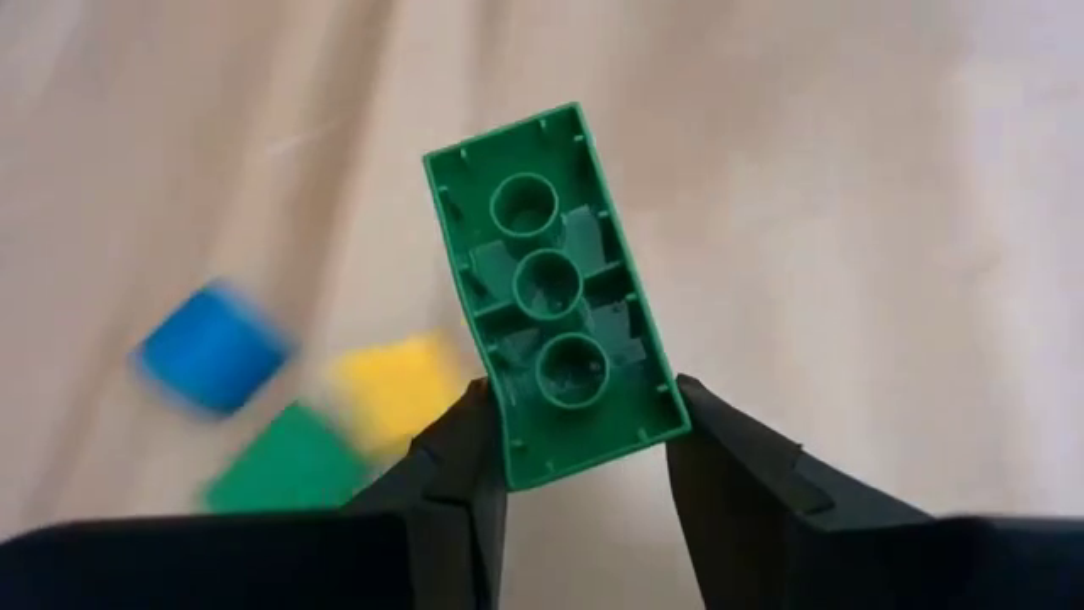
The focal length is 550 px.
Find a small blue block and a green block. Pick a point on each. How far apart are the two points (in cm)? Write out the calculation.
Small blue block: pixel (215, 349), depth ≈ 17.0 cm
Green block: pixel (544, 270), depth ≈ 9.5 cm
Gap across the image ≈ 10.4 cm
Depth gap = 17.0 − 9.5 = 7.5 cm
Distance = √(gap across the image² + depth gap²) = √(10.4² + 7.5²) = 12.8 cm
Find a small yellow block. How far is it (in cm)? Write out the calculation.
Position in the image: (397, 382)
Opposite edges: (349, 411), (456, 369)
Apparent size = √((456 − 349)² + (411 − 369)²) = 115 px
Real size ≈ 3.6 cm
Distance = focal length × real size ÷ apparent size = 550 × 3.6 ÷ 115 = 17.2 cm
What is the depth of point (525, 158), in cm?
10.2
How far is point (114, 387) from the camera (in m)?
0.181
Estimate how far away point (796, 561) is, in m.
0.061
